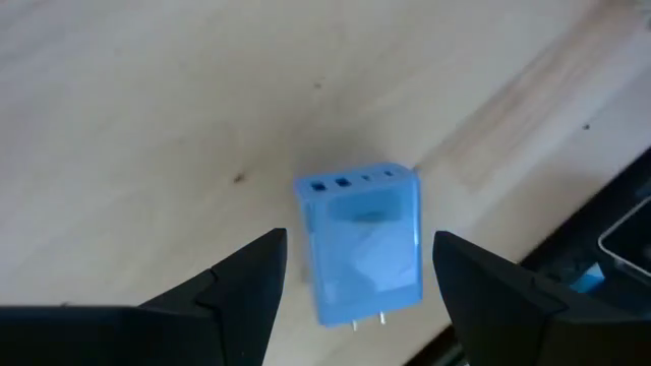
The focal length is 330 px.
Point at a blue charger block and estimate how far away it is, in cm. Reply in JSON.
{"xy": [360, 202], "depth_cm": 11.4}
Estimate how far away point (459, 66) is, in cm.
13.6
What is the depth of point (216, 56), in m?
0.113
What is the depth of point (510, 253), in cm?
17.7
